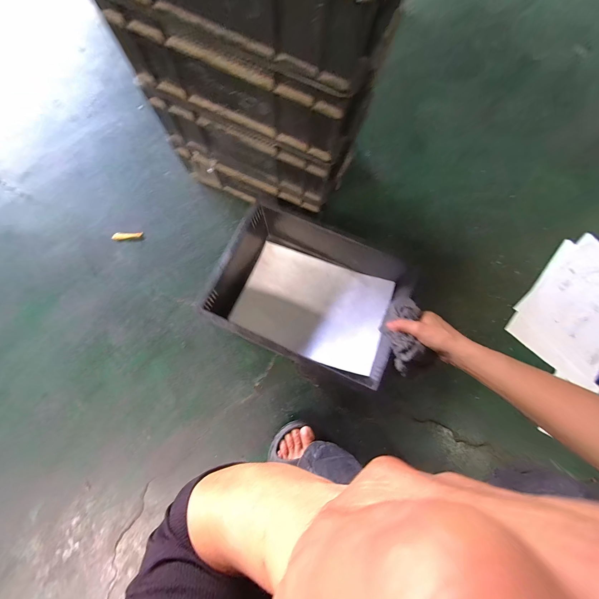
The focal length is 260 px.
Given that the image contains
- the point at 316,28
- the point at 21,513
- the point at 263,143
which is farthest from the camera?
the point at 21,513

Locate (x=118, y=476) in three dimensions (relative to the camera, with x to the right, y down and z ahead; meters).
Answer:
(-0.344, 0.337, 0.487)

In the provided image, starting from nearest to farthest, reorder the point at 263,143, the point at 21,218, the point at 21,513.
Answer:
the point at 263,143
the point at 21,513
the point at 21,218

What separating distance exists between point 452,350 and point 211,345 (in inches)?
17.27

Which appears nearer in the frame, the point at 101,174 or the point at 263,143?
the point at 263,143

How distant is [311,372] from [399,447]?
22.9cm

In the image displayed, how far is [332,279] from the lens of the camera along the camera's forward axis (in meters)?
0.560

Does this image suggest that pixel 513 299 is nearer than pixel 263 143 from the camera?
No

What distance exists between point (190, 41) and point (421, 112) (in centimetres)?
61.3

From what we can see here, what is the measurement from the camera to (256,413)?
1.692 feet

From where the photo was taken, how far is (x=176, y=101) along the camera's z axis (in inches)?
15.93

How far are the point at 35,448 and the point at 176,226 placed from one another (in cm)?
51.3

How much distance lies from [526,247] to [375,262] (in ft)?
1.300

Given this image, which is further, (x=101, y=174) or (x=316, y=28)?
(x=101, y=174)

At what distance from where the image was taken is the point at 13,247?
0.567 m

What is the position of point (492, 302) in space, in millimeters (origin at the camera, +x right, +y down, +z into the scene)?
(451, 6, 599)

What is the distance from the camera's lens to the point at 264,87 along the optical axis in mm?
311

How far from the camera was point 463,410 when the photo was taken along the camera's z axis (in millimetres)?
539

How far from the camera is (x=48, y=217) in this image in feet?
1.906

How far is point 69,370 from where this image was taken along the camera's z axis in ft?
1.683

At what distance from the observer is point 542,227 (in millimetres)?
621

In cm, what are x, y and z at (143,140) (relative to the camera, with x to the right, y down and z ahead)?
(-39.0, -39.9, 64.2)

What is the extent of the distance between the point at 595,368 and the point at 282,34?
88.5cm
